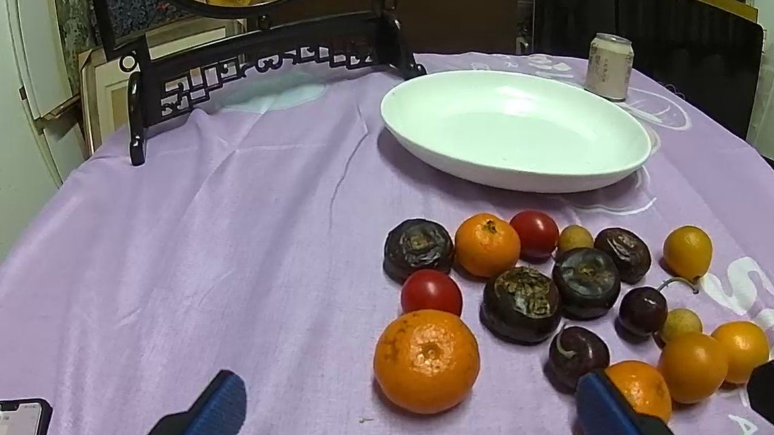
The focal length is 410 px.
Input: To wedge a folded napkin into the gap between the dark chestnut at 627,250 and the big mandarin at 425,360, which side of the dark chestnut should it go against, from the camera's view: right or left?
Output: Left
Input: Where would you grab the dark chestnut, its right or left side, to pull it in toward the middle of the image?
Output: Left
